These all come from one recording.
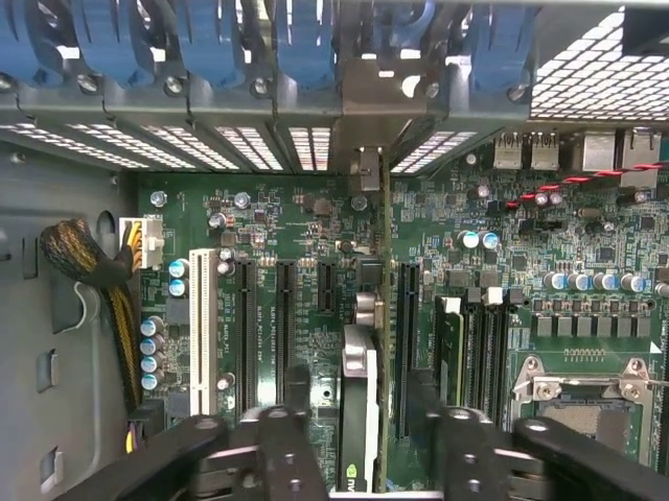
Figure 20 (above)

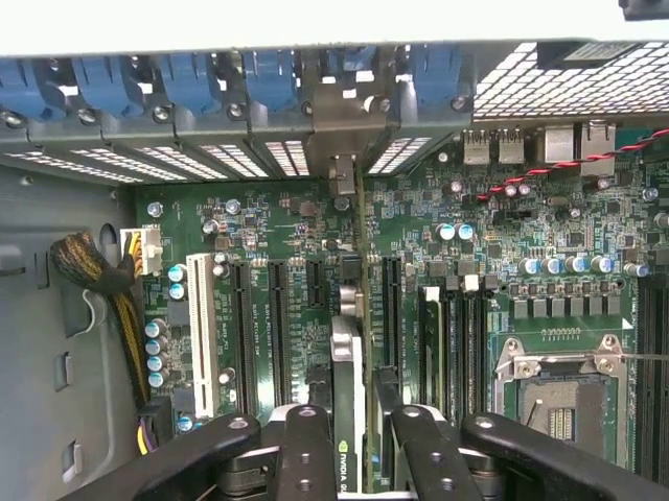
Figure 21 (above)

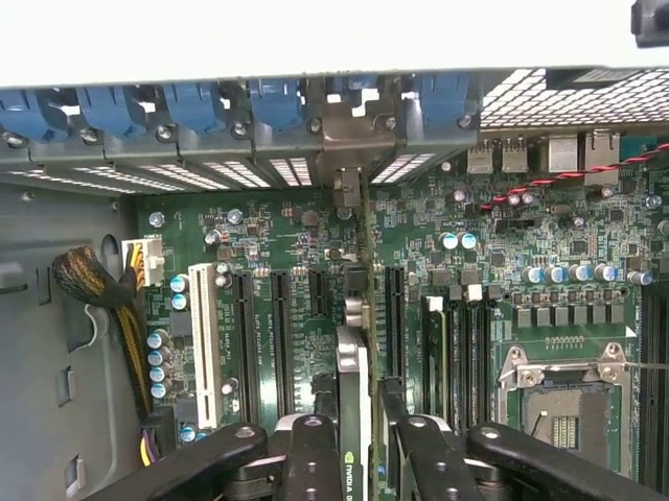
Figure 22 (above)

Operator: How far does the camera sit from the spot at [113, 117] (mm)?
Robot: 98
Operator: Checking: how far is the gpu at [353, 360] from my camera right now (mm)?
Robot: 153
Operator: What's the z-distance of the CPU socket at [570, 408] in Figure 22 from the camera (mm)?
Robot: 230
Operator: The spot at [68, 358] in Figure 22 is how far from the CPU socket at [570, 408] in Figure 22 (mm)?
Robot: 254
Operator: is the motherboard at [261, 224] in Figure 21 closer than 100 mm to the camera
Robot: No
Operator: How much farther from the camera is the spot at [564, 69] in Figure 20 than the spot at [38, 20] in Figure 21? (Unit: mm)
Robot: 51
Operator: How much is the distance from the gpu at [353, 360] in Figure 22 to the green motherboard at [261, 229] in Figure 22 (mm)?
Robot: 98
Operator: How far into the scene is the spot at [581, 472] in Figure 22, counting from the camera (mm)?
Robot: 84
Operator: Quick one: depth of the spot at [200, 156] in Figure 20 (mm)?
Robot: 159
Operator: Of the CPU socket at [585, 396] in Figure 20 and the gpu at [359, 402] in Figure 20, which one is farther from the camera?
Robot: CPU socket
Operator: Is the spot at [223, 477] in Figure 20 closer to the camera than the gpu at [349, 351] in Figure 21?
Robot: Yes
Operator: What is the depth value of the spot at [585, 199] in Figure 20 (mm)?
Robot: 210
